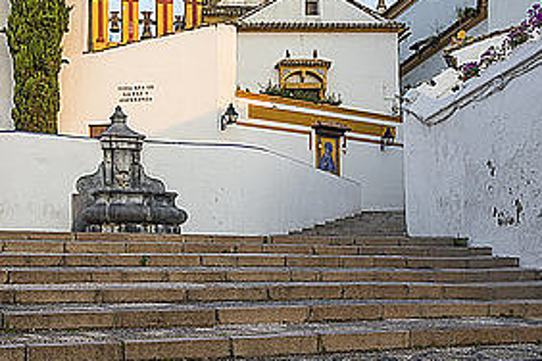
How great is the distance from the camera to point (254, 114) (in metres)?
19.9

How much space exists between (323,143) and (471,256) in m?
11.8

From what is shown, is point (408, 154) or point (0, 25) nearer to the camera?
point (408, 154)

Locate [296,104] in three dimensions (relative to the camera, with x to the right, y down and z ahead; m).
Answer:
(0.60, -1.82, 20.60)

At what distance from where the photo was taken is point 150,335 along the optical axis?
17.0ft

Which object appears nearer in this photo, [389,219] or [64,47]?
[389,219]

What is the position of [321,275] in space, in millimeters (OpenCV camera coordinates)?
(443, 842, 7644)

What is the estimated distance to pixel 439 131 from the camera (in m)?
10.8

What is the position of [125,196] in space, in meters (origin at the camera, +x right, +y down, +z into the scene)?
(-1.82, 0.21, 10.60)

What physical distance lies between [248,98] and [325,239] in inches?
421

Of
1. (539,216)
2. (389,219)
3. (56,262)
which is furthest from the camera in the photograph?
(389,219)

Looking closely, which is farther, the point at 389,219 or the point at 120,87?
the point at 120,87

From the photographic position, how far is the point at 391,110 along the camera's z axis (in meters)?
25.2

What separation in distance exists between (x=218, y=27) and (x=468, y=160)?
10672mm

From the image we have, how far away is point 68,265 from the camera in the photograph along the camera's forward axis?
287 inches

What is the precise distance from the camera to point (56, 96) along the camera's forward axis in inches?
848

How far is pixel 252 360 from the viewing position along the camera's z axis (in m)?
5.00

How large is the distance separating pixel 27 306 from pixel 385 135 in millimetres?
17191

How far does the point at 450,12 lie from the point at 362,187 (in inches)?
407

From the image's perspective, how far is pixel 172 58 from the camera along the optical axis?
20.1 metres

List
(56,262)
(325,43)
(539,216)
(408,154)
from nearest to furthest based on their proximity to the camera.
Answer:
(56,262) → (539,216) → (408,154) → (325,43)

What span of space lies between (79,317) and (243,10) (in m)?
28.4

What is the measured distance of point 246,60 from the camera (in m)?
25.8
